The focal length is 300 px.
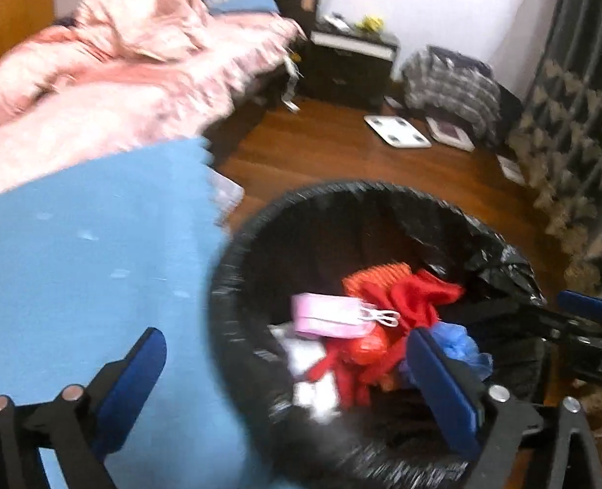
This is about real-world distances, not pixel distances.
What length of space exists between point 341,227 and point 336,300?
100 mm

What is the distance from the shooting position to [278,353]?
0.679 ft

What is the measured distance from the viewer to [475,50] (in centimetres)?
141.3

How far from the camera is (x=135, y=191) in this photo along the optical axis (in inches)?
12.50

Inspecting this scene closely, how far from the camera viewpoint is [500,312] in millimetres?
271

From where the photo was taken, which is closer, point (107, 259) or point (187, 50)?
point (107, 259)

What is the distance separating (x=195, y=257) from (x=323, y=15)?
1.99 metres

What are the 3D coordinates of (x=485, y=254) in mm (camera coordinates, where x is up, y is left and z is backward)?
(-11, -225, -319)

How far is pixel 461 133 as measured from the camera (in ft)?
5.30

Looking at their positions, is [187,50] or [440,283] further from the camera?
[187,50]

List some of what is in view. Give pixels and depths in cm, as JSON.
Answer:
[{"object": "black-lined trash bin", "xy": [236, 271], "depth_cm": 23.7}, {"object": "blue mat", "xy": [54, 281], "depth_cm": 22.7}]

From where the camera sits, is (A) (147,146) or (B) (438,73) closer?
(A) (147,146)

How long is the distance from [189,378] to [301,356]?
142 millimetres

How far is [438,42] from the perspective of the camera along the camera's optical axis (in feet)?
4.82

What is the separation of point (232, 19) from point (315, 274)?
1.64m

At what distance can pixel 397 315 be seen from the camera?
0.34 m

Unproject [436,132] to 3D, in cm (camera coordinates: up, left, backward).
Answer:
(66.1, -79.9, -156.0)

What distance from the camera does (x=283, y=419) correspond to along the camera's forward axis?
5.94 inches
